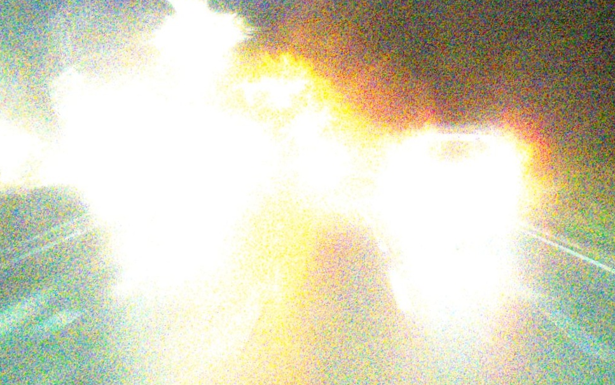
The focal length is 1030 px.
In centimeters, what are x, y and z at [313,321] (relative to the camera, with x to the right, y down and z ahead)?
(6, 113, 956)

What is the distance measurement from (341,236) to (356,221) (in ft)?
1.08

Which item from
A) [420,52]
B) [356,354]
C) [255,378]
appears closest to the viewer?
[255,378]

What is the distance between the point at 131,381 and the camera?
704 centimetres

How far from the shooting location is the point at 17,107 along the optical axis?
5262 cm

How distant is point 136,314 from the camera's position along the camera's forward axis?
10.1m

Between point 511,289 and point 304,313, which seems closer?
point 304,313

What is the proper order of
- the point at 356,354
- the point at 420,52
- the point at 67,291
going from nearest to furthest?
the point at 356,354, the point at 67,291, the point at 420,52

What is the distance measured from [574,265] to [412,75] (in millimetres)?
3837

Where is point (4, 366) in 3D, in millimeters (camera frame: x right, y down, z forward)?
(-2229, 1218, 7744)

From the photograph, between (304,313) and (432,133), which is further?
(432,133)

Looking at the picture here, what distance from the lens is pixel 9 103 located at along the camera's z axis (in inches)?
2066

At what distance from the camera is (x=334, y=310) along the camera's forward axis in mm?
10035

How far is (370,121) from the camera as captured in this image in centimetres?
1622

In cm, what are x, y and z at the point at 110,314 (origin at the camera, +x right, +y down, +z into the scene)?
(-188, 111, 997)

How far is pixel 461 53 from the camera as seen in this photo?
632 inches

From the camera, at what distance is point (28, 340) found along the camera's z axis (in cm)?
860

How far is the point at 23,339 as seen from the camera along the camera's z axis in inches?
339

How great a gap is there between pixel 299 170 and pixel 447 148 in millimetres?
28242

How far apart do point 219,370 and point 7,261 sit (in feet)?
26.6

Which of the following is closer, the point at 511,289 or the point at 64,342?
the point at 64,342

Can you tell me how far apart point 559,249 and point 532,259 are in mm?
462

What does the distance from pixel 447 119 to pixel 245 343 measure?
8.59 metres
